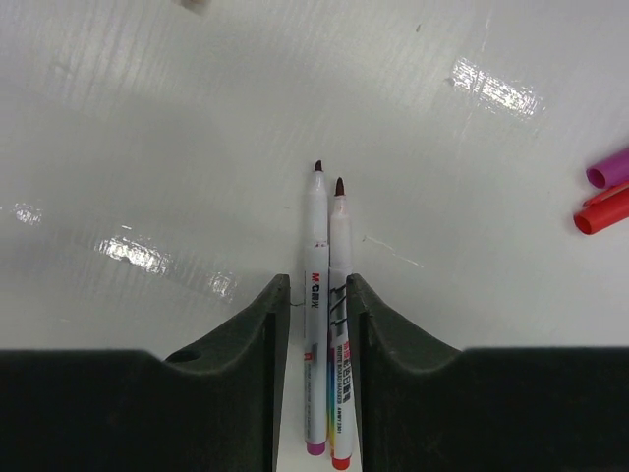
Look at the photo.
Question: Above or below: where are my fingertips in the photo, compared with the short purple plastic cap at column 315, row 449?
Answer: above

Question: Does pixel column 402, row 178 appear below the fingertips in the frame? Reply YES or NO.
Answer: NO

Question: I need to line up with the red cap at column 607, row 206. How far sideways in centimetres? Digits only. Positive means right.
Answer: 12.4

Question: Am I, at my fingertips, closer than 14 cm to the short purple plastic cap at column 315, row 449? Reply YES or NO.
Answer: YES

